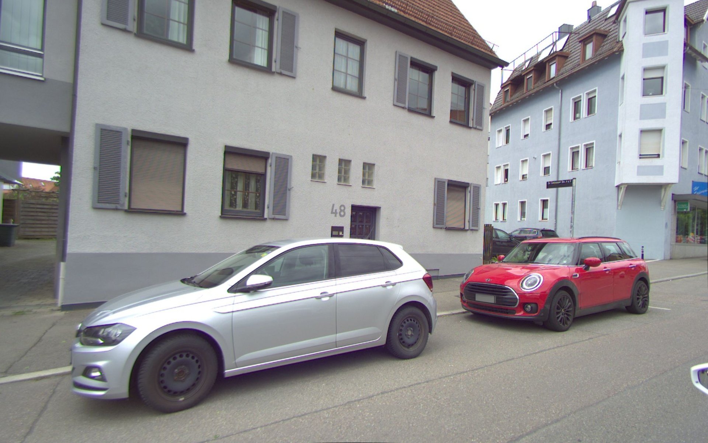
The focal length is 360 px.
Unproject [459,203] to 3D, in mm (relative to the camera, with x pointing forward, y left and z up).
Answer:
(11416, -3231, 605)

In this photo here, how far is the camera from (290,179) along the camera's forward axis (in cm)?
835

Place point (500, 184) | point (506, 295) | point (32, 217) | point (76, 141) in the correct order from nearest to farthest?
point (506, 295)
point (76, 141)
point (32, 217)
point (500, 184)

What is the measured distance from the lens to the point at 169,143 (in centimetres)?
708

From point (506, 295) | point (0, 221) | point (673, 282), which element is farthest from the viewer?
point (0, 221)

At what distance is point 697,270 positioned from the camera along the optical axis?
14281mm

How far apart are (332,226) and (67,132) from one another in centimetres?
543

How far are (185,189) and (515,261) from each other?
6477 mm

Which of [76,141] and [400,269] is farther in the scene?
[76,141]

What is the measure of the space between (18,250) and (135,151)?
10504 mm

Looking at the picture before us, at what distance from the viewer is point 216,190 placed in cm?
745

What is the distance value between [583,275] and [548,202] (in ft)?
69.0

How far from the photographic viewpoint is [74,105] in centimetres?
621

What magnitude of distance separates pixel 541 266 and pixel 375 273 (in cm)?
320

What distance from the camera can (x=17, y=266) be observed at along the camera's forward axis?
9.83m

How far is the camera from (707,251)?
2271 cm

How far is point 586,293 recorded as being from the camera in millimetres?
6140

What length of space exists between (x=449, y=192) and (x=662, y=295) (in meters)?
5.74

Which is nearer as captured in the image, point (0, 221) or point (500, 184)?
point (0, 221)

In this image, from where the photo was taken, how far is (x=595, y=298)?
634 cm

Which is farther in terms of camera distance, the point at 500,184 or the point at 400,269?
the point at 500,184

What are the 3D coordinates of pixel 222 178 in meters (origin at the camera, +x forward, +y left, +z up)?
(7.84, 2.90, 0.94)

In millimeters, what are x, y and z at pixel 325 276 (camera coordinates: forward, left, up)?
(3867, 332, -538)
